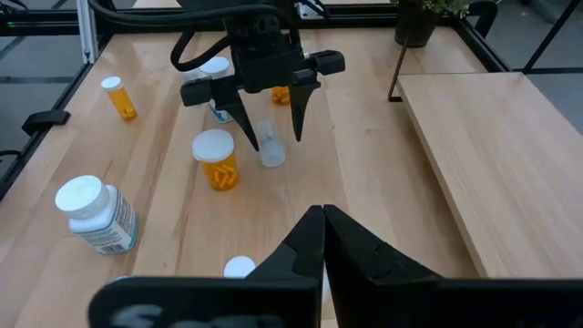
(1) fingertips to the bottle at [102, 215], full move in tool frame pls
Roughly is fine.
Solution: left: 0.19 metres, down: 0.08 metres, forward: 0.14 metres
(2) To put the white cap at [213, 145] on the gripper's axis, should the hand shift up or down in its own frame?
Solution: down
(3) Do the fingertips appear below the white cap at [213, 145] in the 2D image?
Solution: yes
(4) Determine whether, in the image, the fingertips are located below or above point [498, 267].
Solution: above
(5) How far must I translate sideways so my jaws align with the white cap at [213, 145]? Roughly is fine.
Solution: left: 0.10 metres
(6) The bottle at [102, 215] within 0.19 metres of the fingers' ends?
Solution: no
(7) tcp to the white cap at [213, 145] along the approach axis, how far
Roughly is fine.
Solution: 0.22 metres
